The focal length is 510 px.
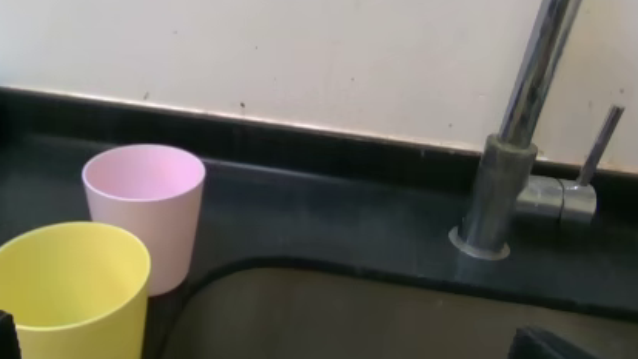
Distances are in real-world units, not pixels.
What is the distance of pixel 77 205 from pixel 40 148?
0.12 meters

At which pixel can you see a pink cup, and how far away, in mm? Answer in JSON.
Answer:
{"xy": [148, 213], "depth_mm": 288}

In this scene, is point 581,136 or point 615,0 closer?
point 615,0

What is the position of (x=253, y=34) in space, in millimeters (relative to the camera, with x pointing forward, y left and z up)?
(454, 60, 132)

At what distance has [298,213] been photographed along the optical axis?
0.44m

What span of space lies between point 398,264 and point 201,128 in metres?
0.23

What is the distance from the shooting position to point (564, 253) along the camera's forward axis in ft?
1.45

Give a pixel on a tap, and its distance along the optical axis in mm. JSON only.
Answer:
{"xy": [532, 93], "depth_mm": 370}

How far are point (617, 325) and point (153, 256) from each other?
0.33 meters

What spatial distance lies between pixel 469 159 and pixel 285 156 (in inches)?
6.75

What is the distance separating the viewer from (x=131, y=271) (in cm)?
25.1

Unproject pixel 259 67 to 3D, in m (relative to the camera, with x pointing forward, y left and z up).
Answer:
(0.467, 0.056, 0.105)

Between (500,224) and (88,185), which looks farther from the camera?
(500,224)

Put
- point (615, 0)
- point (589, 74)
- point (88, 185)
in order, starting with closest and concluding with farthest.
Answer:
point (88, 185)
point (615, 0)
point (589, 74)

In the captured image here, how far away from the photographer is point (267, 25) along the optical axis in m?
0.45

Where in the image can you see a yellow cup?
(71,319)

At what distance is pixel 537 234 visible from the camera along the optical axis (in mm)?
458

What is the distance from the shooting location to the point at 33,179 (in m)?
0.43

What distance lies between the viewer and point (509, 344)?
0.334 ft

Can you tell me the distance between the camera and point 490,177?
1.293 ft
